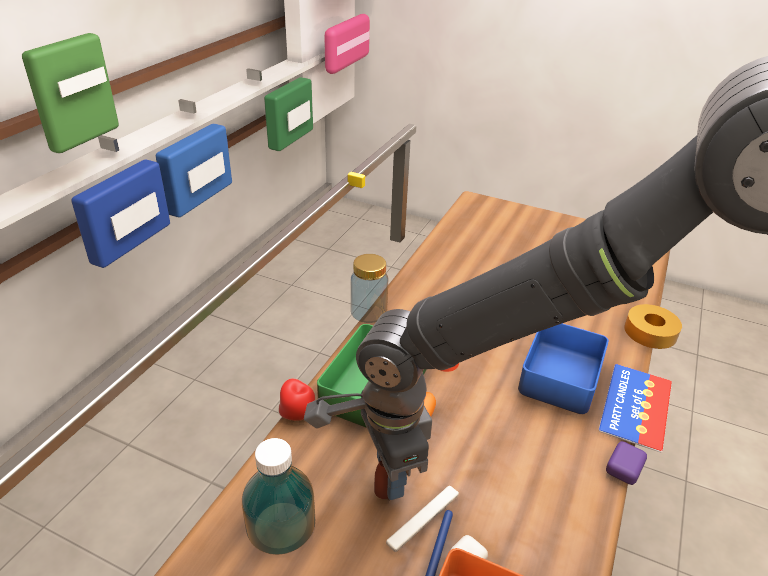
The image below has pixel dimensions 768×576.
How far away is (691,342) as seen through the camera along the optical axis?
2301 millimetres

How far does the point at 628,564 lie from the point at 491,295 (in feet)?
4.384

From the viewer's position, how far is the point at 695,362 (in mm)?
2213

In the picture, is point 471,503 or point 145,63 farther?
point 145,63

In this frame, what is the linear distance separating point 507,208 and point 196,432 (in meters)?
1.131

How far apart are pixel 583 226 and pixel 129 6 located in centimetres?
166.6

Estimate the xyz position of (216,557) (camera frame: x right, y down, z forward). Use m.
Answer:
(-0.200, 0.322, 0.752)

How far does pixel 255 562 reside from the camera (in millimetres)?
749

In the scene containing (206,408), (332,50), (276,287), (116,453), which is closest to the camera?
(116,453)

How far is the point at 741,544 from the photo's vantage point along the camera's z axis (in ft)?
5.395

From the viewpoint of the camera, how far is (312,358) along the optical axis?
2168 millimetres

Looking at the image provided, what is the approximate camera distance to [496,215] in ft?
4.750

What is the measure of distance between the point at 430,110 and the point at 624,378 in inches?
74.81

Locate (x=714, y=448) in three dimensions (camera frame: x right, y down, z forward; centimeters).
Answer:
(99.7, 48.4, 190.2)

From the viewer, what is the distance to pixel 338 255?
269.5cm

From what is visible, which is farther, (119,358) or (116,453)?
(119,358)

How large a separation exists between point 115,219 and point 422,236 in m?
1.601

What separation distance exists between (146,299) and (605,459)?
1688mm

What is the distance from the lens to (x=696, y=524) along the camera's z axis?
1688mm

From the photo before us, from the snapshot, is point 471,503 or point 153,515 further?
point 153,515

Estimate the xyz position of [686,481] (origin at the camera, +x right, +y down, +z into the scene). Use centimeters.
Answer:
(86.4, 55.3, 180.1)

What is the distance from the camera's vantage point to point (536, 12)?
229.7 centimetres

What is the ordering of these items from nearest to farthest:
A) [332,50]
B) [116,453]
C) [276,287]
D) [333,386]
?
1. [333,386]
2. [116,453]
3. [332,50]
4. [276,287]
